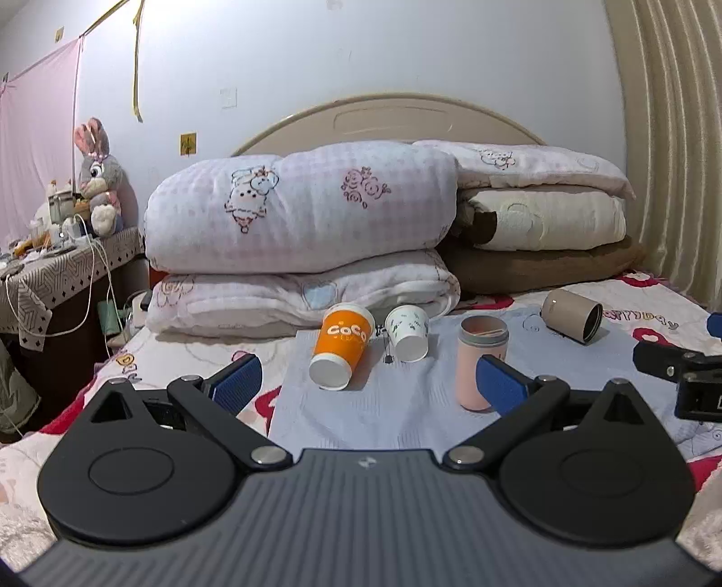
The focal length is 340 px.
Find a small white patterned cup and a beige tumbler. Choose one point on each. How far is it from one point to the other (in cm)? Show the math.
Small white patterned cup: at (407, 332), depth ≈ 50.4 cm
Beige tumbler: at (570, 315), depth ≈ 51.2 cm
Gap in the image plane ≈ 30.0 cm
Depth gap = 51.2 - 50.4 = 0.8 cm
Distance = √(gap in the image plane² + depth gap²) = √(30.0² + 0.8²) = 30.0 cm
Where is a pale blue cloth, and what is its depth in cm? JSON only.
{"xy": [387, 407], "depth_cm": 41.5}
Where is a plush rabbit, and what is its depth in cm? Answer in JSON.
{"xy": [97, 181], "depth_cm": 82.9}
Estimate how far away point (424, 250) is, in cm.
67.8
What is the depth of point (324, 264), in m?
0.610
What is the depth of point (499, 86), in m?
1.032
